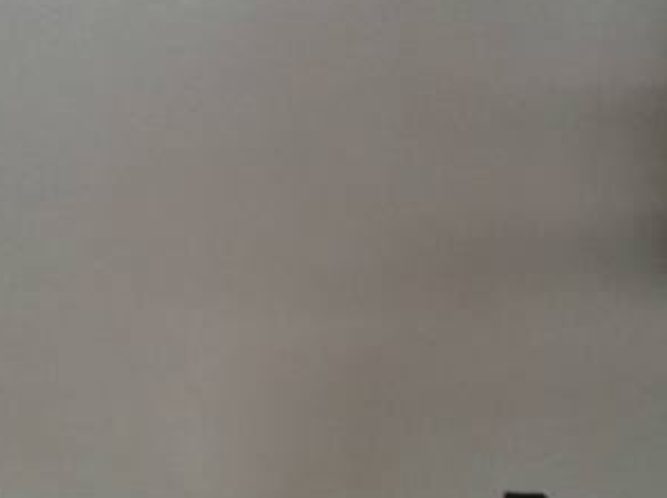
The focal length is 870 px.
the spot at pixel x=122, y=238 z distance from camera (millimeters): 650
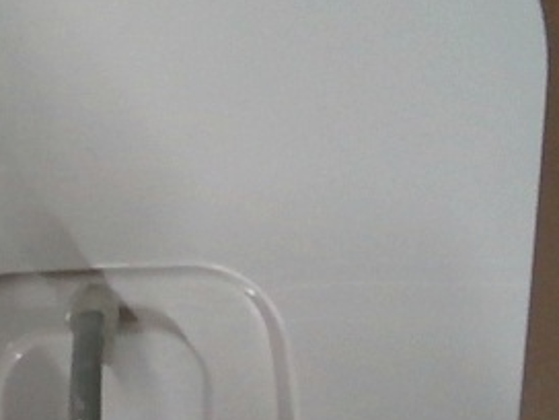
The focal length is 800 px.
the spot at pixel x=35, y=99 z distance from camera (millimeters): 162
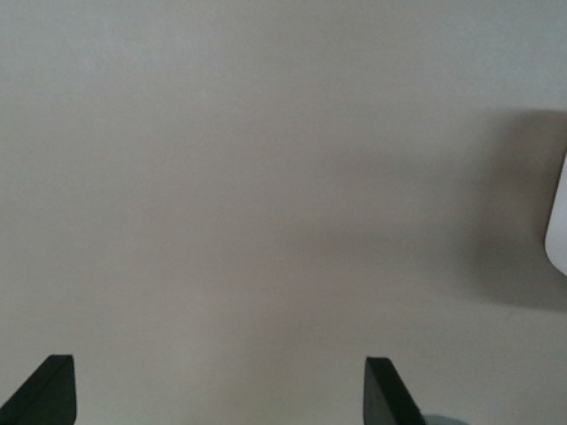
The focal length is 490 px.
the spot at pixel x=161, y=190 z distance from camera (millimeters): 618
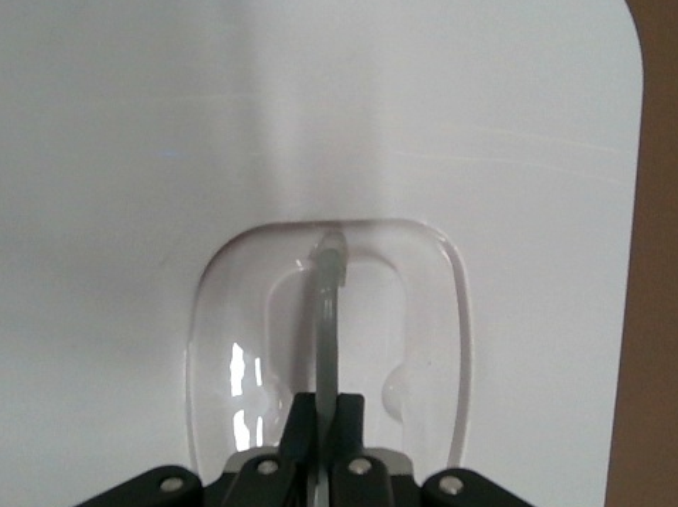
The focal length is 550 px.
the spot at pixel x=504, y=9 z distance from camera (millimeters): 194
